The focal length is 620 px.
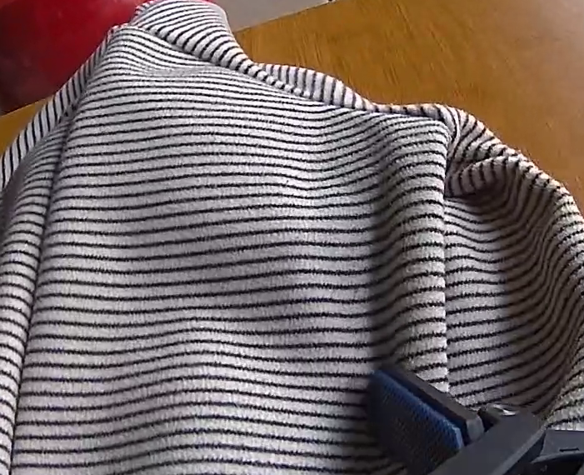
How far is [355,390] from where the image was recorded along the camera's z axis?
144mm

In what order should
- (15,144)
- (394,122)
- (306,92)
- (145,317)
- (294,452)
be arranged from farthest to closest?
(15,144)
(306,92)
(394,122)
(145,317)
(294,452)

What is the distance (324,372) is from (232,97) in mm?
106

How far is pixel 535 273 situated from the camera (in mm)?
165

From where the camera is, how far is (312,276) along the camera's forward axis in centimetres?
16.2

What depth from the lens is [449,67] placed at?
0.27m

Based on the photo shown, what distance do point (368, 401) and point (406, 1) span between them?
0.25 m

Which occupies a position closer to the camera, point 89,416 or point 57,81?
point 89,416

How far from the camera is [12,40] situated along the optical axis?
520 mm

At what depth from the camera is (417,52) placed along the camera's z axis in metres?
0.28

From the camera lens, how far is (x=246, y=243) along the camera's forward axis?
17.2cm

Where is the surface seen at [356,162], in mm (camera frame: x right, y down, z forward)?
(19, -22, 182)

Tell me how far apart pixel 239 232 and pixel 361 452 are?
71 mm

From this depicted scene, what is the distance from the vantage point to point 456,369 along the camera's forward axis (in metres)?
0.16

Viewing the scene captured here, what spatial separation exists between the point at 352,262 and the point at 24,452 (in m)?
0.10

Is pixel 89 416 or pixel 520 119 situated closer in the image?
pixel 89 416

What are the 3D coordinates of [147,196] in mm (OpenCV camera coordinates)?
(-43, -12, 184)

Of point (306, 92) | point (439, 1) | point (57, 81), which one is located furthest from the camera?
point (57, 81)

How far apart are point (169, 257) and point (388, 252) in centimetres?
6.1

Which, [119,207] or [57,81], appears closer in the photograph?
[119,207]

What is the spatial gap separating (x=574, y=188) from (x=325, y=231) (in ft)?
0.32

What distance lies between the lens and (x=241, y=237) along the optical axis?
174 mm

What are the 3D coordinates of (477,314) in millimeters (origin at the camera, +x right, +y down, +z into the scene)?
(52, 21, 166)
